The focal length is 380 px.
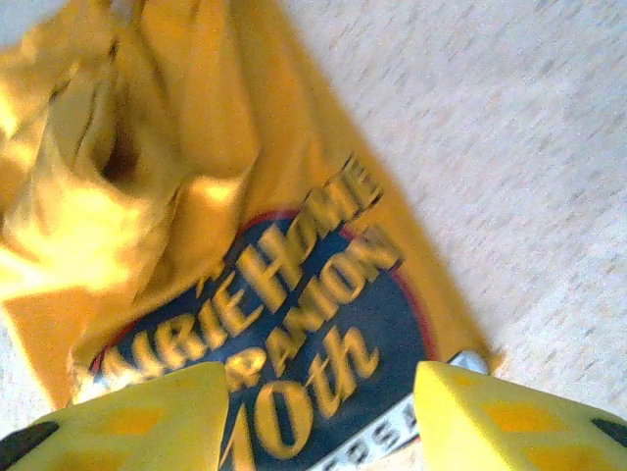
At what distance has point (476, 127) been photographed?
0.20 m

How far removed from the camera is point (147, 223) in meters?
0.14

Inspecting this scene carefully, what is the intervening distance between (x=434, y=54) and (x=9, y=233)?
0.694 ft

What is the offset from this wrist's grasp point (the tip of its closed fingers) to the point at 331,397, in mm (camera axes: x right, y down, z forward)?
(6, 40, 87)

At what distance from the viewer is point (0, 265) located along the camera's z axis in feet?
0.55

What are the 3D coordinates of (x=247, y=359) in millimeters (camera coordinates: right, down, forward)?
(-30, 54, 172)

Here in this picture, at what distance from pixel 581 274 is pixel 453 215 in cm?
6.9

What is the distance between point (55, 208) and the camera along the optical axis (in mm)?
134

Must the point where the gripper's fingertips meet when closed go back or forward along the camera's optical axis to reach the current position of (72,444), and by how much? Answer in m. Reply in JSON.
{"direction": "back", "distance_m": 0.034}

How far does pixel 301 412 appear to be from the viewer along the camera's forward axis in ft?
0.59

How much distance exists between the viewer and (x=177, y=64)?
18.5 centimetres

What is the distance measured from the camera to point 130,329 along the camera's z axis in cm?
16.6

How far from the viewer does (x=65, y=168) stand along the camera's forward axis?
0.13 meters

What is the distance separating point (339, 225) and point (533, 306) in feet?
0.35

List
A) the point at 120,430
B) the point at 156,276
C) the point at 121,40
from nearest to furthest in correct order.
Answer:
the point at 120,430
the point at 156,276
the point at 121,40

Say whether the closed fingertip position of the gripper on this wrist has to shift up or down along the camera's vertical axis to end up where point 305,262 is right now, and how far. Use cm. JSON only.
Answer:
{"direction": "up", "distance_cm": 2.4}

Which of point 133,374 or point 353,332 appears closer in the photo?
point 133,374

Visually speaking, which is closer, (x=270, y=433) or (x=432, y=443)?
(x=432, y=443)

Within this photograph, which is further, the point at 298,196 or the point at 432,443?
the point at 298,196

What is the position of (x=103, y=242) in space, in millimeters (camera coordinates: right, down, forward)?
(-80, 1, 144)

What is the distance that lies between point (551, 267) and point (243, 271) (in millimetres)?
152

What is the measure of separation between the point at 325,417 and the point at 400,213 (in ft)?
0.34

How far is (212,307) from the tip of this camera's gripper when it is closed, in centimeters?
8.7

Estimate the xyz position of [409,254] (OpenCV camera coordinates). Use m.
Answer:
(0.046, 0.007, 0.188)

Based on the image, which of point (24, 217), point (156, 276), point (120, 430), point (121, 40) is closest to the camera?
point (120, 430)

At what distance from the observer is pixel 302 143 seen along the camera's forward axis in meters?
0.17

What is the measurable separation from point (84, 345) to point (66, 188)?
7.4 centimetres
